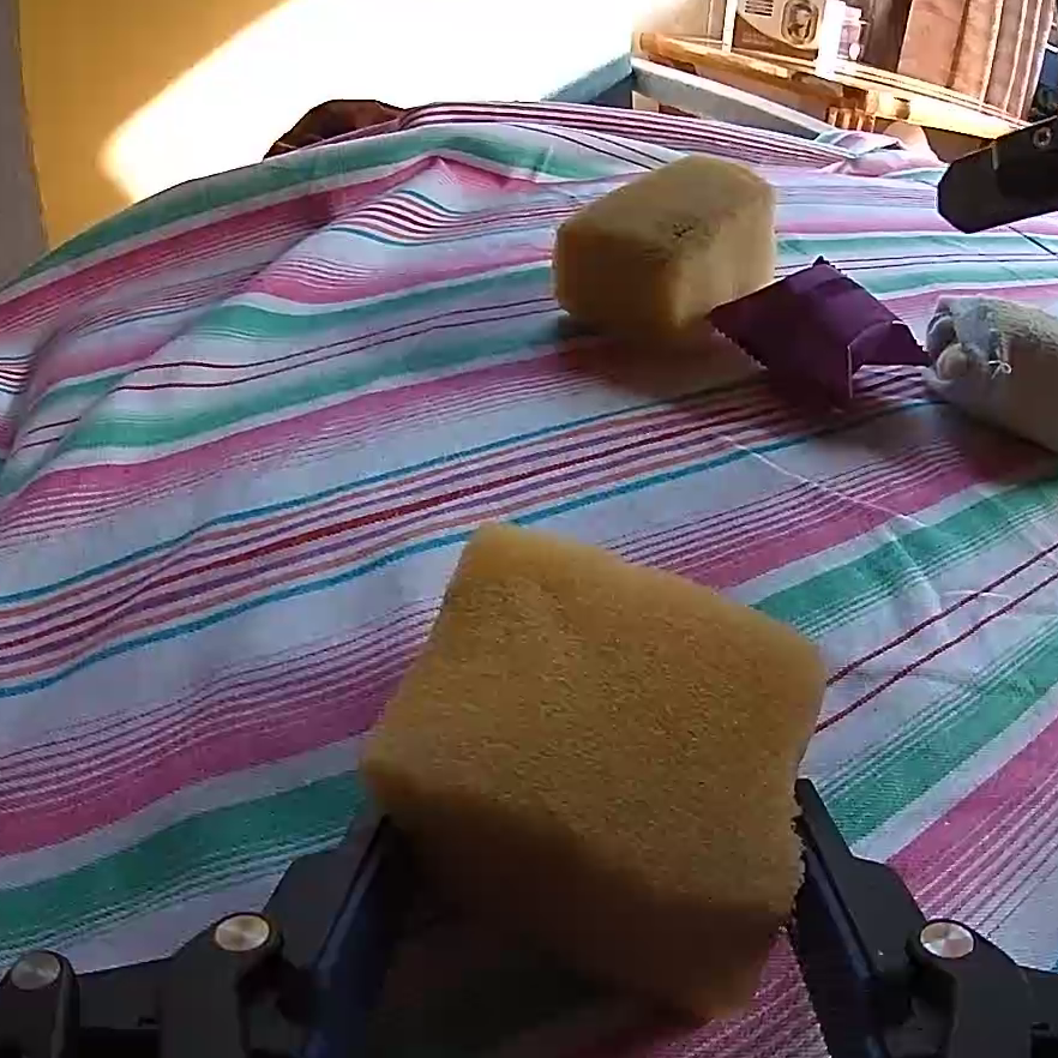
Query: To list the purple packet at (812, 325) after the yellow sponge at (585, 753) when naming things across the image from one edge to the other, which edge, right or left, do you begin at? Return JSON.
Result: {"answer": "left"}
Query: If depth keying removed only the more distant of the yellow sponge and the purple packet at (812, 325), would the purple packet at (812, 325) disappear from the picture? Return JSON.
Result: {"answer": "yes"}
Query: Compared with the purple packet at (812, 325), does the yellow sponge have more room between it and the photo's top edge? Return JSON.
Result: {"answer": "yes"}
Query: Which side of the frame, left or right, would you cut away to lose the yellow sponge while keeping the purple packet at (812, 325)? Return JSON.
Result: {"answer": "left"}
Query: Suppose you list the objects from nearest to farthest relative to the camera. Is the purple packet at (812, 325) listed later than the yellow sponge? Return JSON.
Result: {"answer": "yes"}
Query: If y counts upward from the bottom of the image, does min(y of the purple packet at (812, 325), y of the yellow sponge) equal the y of the purple packet at (812, 325)? Return JSON.
Result: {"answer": "no"}
